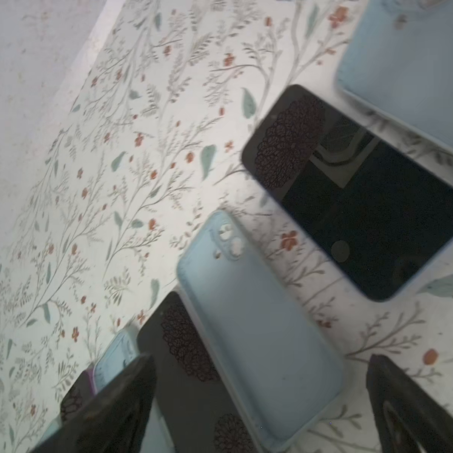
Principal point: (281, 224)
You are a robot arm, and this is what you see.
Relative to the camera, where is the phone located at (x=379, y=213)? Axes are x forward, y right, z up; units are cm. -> 15.0, 7.0, 0.6
